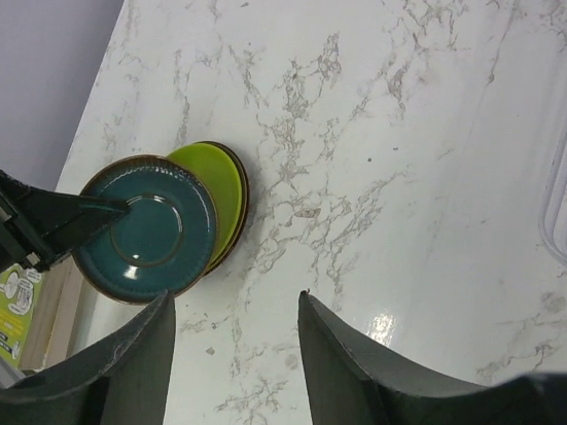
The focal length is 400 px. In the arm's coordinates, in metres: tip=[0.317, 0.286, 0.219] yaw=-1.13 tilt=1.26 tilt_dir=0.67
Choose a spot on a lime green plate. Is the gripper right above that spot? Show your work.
Lime green plate: at (208, 162)
Going straight down, the gripper lands at: (393, 342)
Offset right in the picture: about -0.164 m
Offset up in the picture: about 0.199 m
Picture right, in the arm's axes = (cos(yaw), sin(yaw)) = (cos(-1.13), sin(-1.13)) = (0.427, -0.904)
Picture up, in the arm's axes = (-sin(yaw), cos(yaw)) = (0.904, 0.427)
Move = offset right * picture right + offset up * picture up = -0.164 * (0.427, -0.904) + 0.199 * (0.904, 0.427) = (0.110, 0.233) m
Target = tip + move = (0.317, 0.286) + (0.110, 0.233) = (0.427, 0.519) m
Distance to move = sqrt(0.110^2 + 0.233^2) = 0.258 m
Lined up (within 0.02 m)? 0.258 >= 0.02, so no
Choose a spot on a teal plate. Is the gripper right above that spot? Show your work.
Teal plate: at (157, 249)
Going straight down, the gripper lands at: (393, 342)
Offset right in the picture: about -0.188 m
Offset up in the picture: about 0.093 m
Picture right, in the arm's axes = (cos(yaw), sin(yaw)) = (cos(-1.13), sin(-1.13)) = (0.427, -0.904)
Picture up, in the arm's axes = (-sin(yaw), cos(yaw)) = (0.904, 0.427)
Move = offset right * picture right + offset up * picture up = -0.188 * (0.427, -0.904) + 0.093 * (0.904, 0.427) = (0.004, 0.210) m
Target = tip + move = (0.317, 0.286) + (0.004, 0.210) = (0.321, 0.496) m
Distance to move = sqrt(0.004^2 + 0.210^2) = 0.210 m
Lined up (within 0.02 m)? 0.210 >= 0.02, so no
